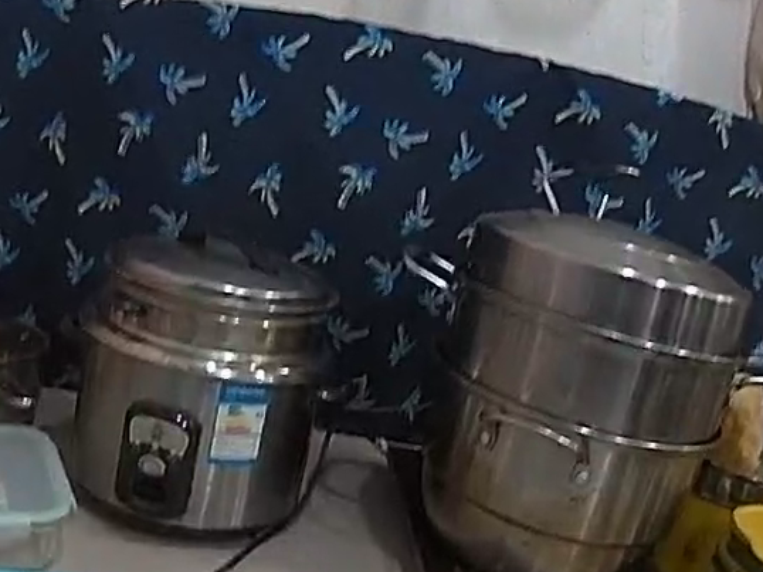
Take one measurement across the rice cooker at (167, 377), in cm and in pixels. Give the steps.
Actual span ≈ 22.6 cm
Edge pixels: (84, 358), (316, 412)
Span in the image = √((316 - 84)² + (412 - 358)²) = 238 px
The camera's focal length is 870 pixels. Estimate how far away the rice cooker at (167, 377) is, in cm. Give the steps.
Distance from the camera = focal length × actual span / span in the image = 870 × 22.6 / 238 = 82.6 cm
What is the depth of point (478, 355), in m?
0.754
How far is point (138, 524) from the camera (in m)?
0.848
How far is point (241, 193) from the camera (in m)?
0.997
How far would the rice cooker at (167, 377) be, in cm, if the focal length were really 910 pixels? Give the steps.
Distance from the camera = focal length × actual span / span in the image = 910 × 22.6 / 238 = 86.4 cm
